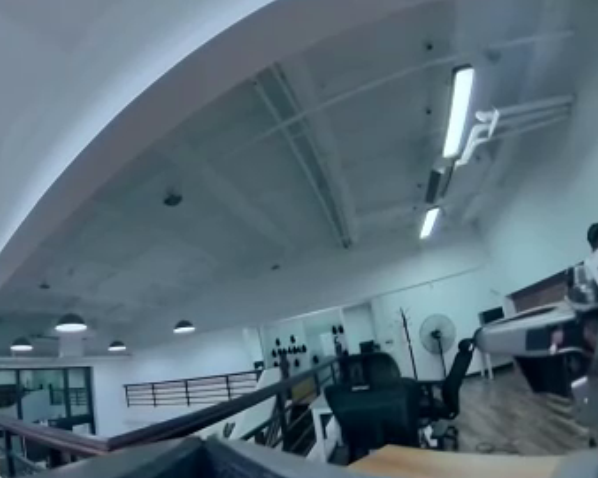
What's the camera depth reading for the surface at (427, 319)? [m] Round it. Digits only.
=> 5.7
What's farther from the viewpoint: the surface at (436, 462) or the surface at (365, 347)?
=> surface at (365, 347)
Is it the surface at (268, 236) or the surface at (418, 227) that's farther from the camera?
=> surface at (418, 227)
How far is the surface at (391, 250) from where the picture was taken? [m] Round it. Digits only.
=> 6.4
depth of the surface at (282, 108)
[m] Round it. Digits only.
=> 2.8
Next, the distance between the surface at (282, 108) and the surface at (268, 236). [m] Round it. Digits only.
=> 2.8
